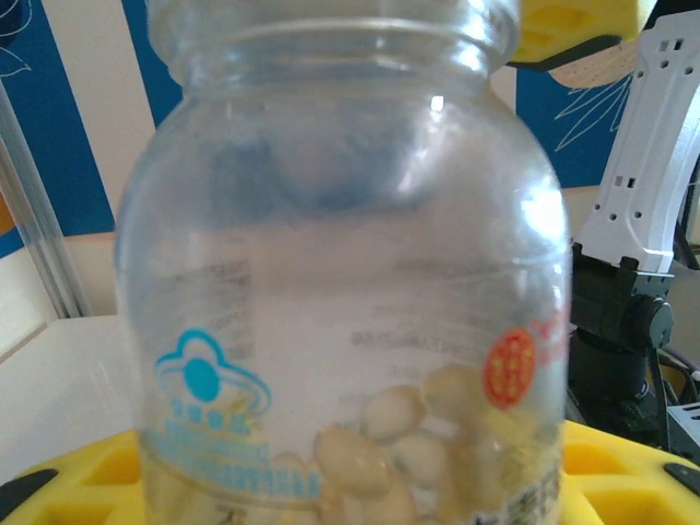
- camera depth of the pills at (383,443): 1.9 inches
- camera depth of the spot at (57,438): 18.0 inches
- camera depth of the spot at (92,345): 24.8 inches
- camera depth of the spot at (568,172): 25.4 inches
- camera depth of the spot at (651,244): 13.3 inches
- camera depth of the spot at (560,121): 24.2 inches
